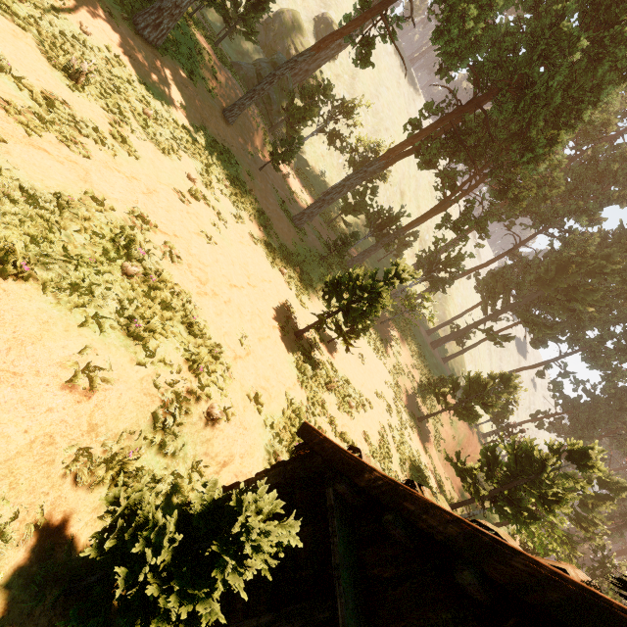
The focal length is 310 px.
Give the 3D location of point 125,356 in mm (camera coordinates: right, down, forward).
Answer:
(-3464, 787, 5789)

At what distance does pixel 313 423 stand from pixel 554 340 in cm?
4092

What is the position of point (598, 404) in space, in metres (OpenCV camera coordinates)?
(39.63, 12.62, 43.66)

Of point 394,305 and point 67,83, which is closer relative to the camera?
point 67,83

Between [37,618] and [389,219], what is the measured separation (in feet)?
108

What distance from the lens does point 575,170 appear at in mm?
32688

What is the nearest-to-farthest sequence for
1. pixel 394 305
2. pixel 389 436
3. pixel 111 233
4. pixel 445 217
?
pixel 111 233 < pixel 389 436 < pixel 445 217 < pixel 394 305

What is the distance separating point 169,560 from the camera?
348cm

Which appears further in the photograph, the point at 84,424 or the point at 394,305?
the point at 394,305

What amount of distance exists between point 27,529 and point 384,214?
31944mm

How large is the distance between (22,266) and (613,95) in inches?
1238

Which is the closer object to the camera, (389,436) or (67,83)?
(67,83)

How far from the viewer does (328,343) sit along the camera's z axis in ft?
62.6

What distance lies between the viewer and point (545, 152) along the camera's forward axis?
65.3 ft

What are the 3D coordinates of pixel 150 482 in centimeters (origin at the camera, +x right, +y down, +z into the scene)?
(-313, 324, 602)

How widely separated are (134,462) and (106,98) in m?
11.8

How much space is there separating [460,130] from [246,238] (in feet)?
59.6

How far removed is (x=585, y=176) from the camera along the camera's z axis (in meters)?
33.7

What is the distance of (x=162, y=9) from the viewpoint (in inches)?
548

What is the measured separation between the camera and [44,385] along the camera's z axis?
4.59 meters

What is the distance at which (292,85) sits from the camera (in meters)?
29.3

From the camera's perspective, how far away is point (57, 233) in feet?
19.8

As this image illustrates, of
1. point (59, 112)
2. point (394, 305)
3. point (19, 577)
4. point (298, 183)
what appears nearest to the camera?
point (19, 577)
